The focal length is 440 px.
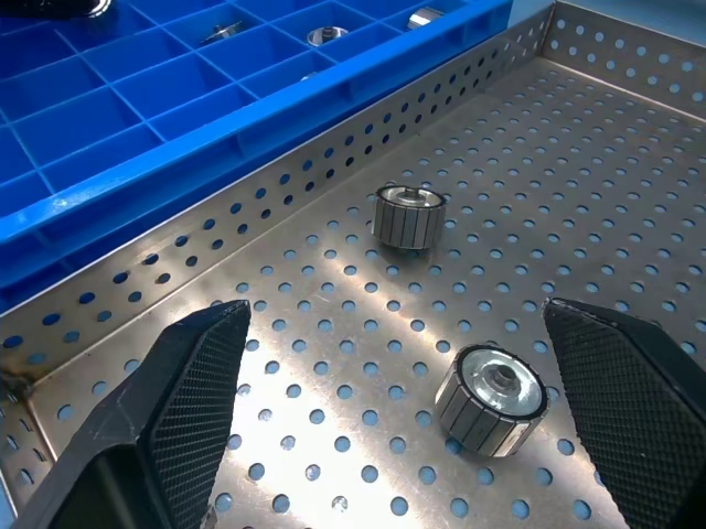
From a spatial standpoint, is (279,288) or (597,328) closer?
(597,328)

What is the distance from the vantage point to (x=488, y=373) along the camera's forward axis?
169 millimetres

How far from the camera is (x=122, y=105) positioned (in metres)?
0.268

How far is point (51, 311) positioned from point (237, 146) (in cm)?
11.6

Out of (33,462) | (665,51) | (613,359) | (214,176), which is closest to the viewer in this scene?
(613,359)

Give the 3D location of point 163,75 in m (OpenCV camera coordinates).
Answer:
(-0.125, -0.128, 0.292)

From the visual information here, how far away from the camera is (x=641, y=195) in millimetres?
272

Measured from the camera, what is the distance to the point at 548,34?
36.2 cm

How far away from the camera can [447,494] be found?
0.553ft

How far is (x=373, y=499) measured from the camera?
0.168m

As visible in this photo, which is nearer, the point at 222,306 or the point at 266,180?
the point at 222,306

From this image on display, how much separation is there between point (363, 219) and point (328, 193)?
0.103ft

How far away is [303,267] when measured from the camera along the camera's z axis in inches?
9.43

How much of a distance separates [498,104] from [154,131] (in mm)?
248

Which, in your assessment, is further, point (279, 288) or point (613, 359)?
point (279, 288)

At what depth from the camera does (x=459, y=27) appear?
0.981ft

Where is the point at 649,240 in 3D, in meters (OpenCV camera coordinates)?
(0.173, -0.014, 0.249)

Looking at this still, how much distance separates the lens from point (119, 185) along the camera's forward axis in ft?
0.632

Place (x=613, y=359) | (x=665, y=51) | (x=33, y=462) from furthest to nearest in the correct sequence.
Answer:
(x=665, y=51) → (x=33, y=462) → (x=613, y=359)

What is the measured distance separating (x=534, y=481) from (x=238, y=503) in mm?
116

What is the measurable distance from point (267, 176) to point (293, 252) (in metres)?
0.045

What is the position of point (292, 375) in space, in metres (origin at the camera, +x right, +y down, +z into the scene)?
(-0.026, 0.051, 0.201)

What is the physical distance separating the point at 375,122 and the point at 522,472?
8.05 inches
